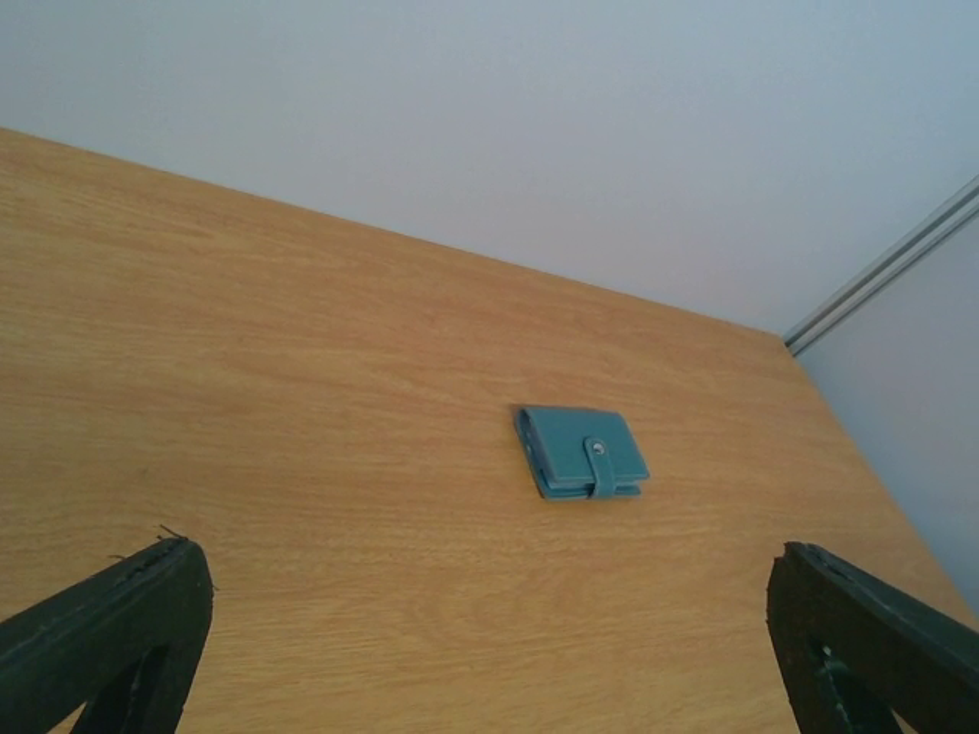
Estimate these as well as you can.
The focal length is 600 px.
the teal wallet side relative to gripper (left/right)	right
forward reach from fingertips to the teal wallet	32.2 cm
